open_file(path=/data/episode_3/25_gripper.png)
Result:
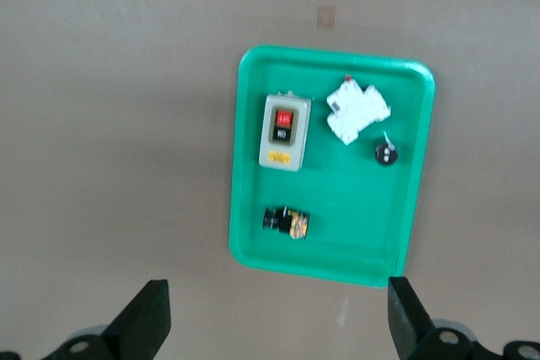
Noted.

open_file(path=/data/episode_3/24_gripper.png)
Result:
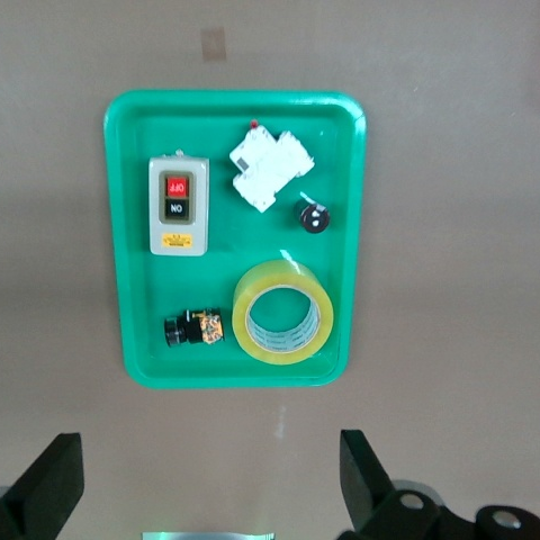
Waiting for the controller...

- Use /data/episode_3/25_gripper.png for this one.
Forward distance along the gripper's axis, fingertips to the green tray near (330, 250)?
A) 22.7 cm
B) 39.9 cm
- B) 39.9 cm
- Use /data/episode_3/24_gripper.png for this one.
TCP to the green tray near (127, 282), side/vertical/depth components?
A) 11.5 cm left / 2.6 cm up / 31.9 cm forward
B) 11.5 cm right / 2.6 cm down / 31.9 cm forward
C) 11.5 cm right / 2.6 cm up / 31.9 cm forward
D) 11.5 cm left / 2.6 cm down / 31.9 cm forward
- A) 11.5 cm left / 2.6 cm up / 31.9 cm forward
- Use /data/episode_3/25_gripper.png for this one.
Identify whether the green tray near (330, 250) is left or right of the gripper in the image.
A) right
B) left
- A) right
